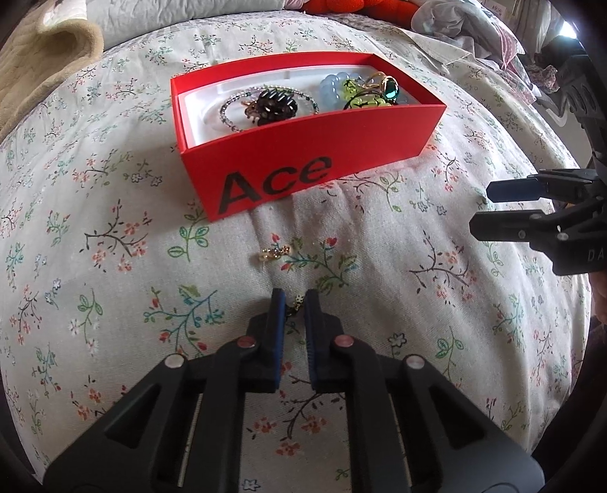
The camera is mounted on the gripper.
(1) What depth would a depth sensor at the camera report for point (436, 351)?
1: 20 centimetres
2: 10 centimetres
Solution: 2
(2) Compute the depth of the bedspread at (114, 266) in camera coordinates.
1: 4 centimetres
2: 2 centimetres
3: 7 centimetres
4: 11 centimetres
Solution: 4
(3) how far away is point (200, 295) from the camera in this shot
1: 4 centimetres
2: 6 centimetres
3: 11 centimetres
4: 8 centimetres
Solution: 3
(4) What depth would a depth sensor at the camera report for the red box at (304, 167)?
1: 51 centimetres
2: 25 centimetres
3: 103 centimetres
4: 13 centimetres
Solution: 4
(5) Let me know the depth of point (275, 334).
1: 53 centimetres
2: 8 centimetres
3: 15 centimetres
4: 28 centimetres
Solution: 2
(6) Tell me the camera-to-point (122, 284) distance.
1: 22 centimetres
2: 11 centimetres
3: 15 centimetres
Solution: 2
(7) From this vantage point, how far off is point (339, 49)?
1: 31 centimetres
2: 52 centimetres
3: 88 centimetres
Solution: 1
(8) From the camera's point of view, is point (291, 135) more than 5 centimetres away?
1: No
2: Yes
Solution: 2
